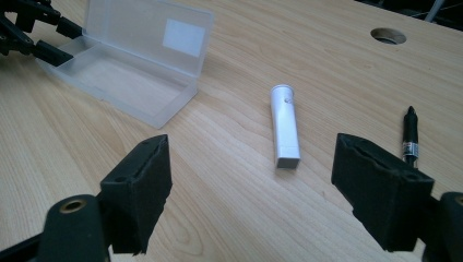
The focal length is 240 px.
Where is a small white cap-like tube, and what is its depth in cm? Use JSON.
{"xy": [284, 128], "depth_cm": 21.4}
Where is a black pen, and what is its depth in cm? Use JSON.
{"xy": [410, 133], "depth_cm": 22.3}
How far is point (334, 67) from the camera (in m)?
0.30
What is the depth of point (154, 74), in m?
0.30
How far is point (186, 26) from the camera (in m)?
0.27
